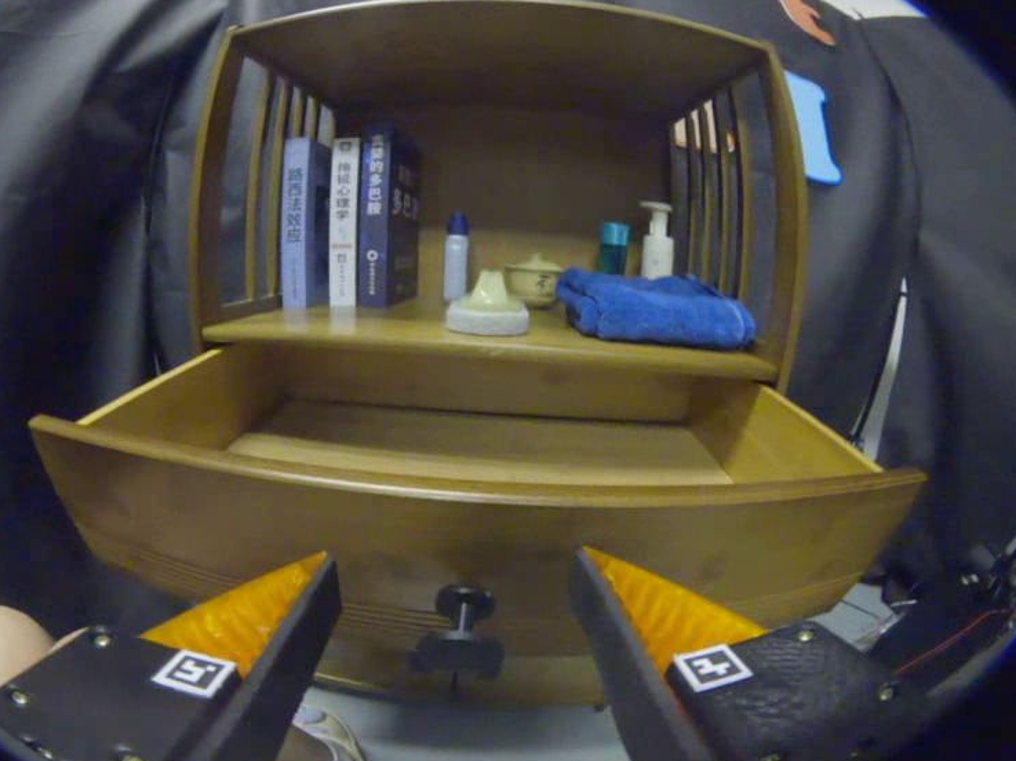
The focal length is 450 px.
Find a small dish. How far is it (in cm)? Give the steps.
Position in the image: (487, 308)
Edge pixels: (450, 302), (523, 302)
Span in the image = 523 - 450 = 73 px
True span ≈ 6.4 cm
Distance from the camera = focal length × true span / span in the image = 450 × 6.4 / 73 = 39.5 cm
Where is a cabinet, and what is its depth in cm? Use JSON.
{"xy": [491, 57], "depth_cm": 39.3}
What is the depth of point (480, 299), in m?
0.377
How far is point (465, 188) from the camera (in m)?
0.620
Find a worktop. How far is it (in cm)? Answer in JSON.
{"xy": [394, 330], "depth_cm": 39.8}
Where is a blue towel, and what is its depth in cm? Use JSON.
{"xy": [656, 308], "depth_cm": 36.5}
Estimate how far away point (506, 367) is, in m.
0.474
